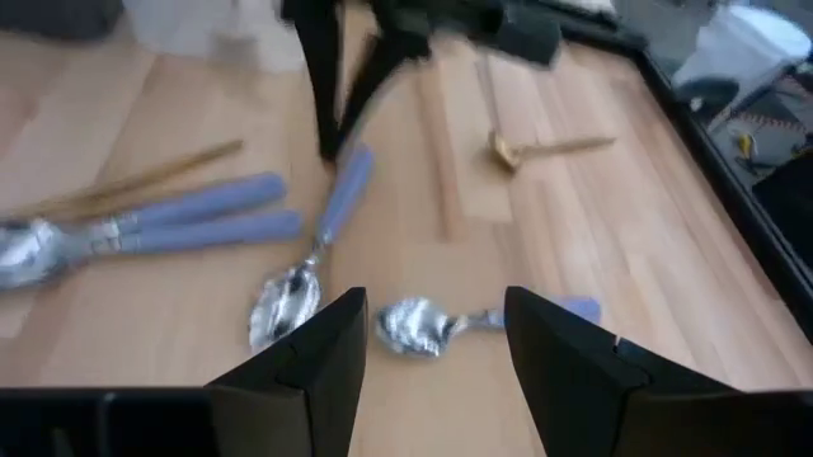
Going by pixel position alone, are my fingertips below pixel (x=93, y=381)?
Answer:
No.
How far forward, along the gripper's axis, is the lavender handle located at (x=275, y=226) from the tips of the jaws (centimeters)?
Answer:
Something like 13.4 cm.
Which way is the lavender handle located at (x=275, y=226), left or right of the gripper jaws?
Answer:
For the lavender handle located at (x=275, y=226), it's left.
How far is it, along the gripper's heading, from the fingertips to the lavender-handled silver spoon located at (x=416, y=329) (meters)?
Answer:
0.098 m ahead.
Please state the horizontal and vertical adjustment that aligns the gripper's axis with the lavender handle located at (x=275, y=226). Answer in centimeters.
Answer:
Shift 8.8 cm to the left and 2.8 cm down.
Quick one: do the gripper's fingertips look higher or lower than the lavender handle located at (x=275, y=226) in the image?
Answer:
The gripper's fingertips are lower in the image.
